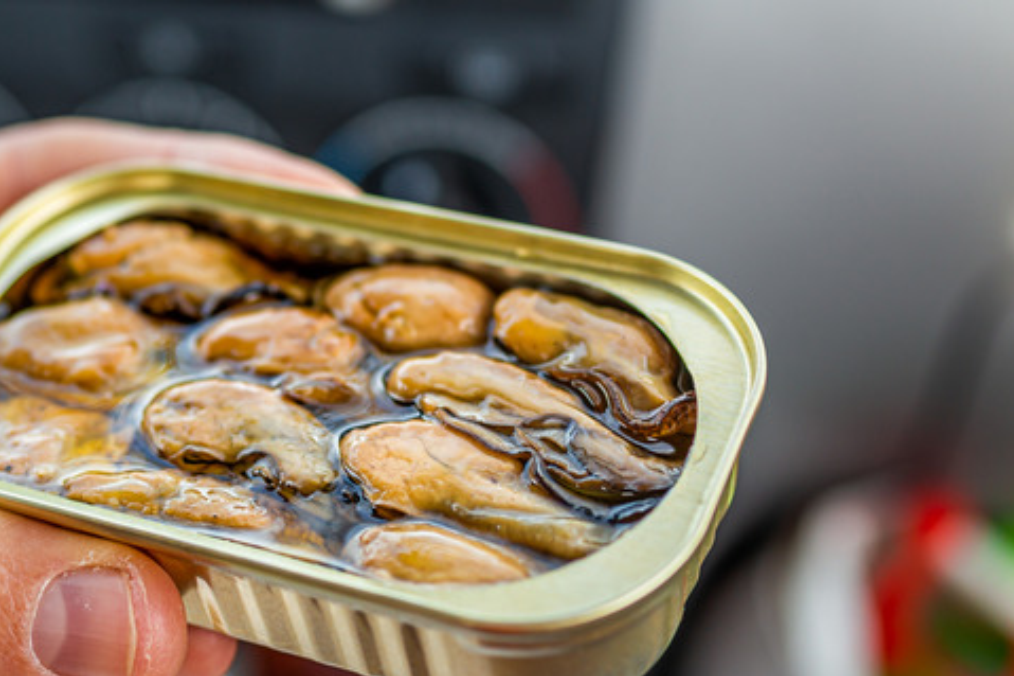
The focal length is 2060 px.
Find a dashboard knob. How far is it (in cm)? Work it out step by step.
Location: (456, 159)
Opposite edges: (337, 132), (574, 189)
Apparent size = √((574 − 337)² + (189 − 132)²) = 244 px
Actual size ≈ 5.2 cm
Distance from the camera = focal length × actual size / apparent size = 2060 × 5.2 / 244 = 43.9 cm
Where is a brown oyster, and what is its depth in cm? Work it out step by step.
Location: (530, 422)
Opposite edges: (401, 363), (667, 488)
Apparent size = √((667 − 401)² + (488 − 363)²) = 294 px
Actual size ≈ 3.8 cm
Distance from the camera = focal length × actual size / apparent size = 2060 × 3.8 / 294 = 26.6 cm
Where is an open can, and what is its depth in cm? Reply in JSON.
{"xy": [327, 600], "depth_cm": 23.8}
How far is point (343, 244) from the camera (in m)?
0.29
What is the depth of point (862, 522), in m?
0.45
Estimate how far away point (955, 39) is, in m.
0.41
